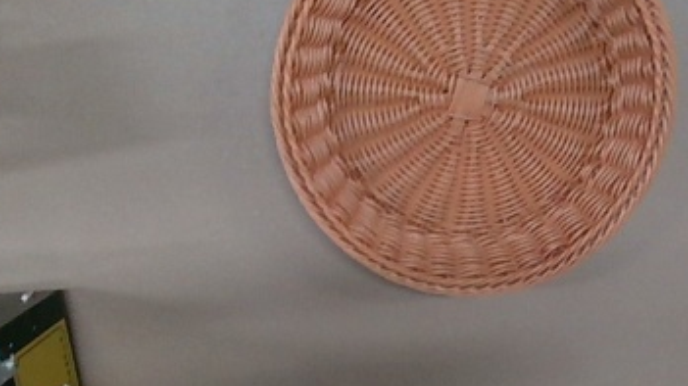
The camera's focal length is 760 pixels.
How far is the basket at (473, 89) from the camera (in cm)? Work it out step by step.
Physical span ≈ 28.7 cm
Opposite edges: (273, 85), (673, 85)
Span in pixels = 673 - 273 = 400 px
Distance from the camera = focal length × physical span / span in pixels = 760 × 28.7 / 400 = 54.5 cm
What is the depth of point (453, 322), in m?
0.66
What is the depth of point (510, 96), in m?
0.59
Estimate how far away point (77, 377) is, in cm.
65.6
